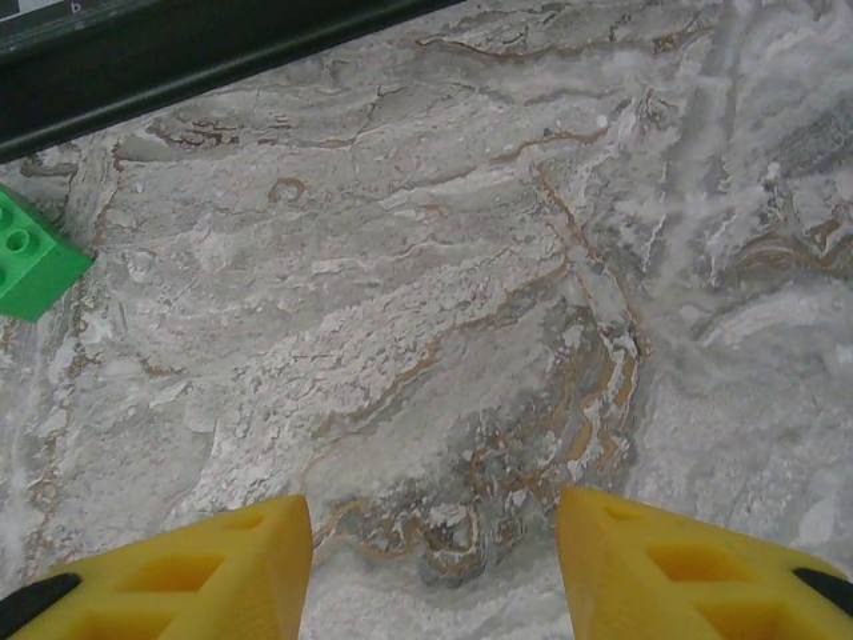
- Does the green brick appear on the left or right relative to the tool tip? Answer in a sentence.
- Pretty sure it's left.
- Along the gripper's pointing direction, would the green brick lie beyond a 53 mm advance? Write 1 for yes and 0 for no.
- 1
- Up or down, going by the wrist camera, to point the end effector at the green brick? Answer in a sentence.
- It's up.
